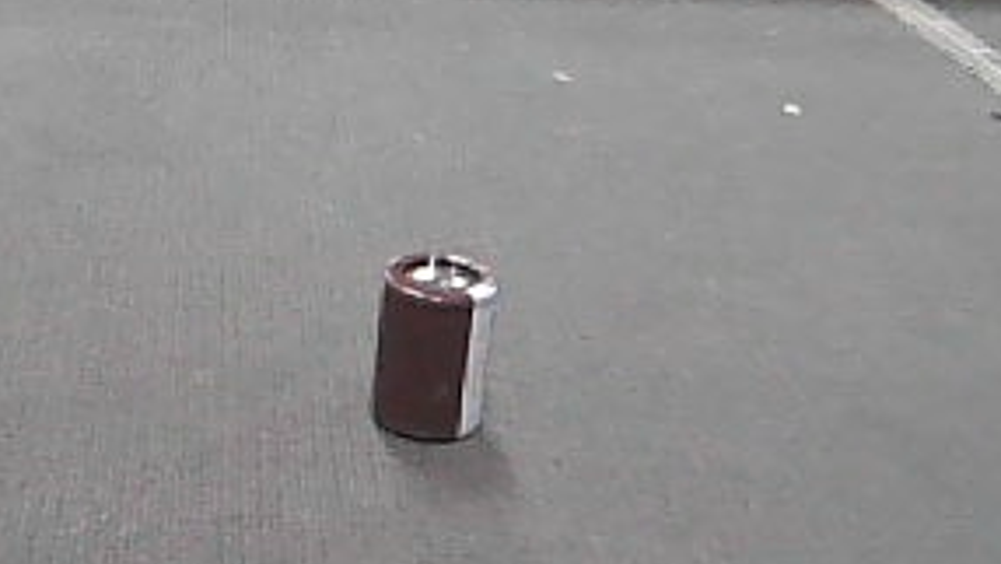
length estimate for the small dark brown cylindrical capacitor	5 cm
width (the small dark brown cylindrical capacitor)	3 cm
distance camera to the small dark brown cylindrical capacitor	45 cm
